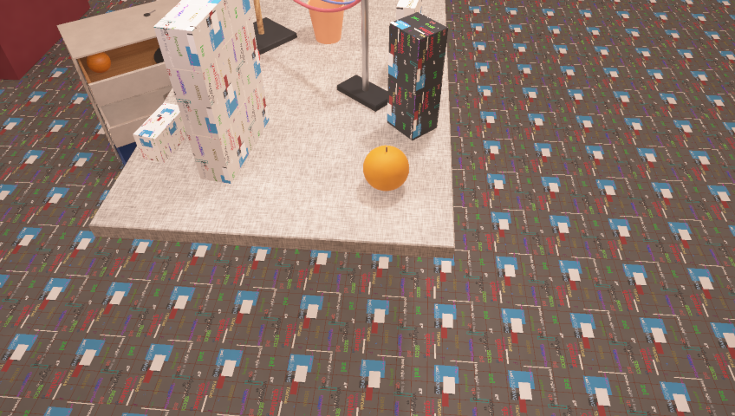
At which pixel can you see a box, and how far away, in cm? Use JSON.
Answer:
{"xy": [160, 133], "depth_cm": 94.2}

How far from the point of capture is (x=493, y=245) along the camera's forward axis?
1841 mm

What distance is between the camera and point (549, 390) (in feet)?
4.840

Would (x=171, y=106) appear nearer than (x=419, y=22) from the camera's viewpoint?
No

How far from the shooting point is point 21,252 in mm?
1829

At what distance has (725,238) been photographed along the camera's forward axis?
1.858 metres

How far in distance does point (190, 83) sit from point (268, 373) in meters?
0.975

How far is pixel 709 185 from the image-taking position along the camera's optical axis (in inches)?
80.49

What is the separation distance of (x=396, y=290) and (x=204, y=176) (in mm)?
924

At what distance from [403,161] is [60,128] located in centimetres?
201.9

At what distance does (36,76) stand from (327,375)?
216.9 cm

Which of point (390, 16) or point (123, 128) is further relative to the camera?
point (123, 128)

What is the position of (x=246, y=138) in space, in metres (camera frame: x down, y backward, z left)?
(-0.126, -0.963, 0.218)

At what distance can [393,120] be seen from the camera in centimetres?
102.9

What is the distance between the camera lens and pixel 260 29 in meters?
1.265

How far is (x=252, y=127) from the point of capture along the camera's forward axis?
983 millimetres

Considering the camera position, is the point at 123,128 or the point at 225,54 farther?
the point at 123,128

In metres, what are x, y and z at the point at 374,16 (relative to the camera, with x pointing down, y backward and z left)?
(-0.489, -1.365, -0.019)
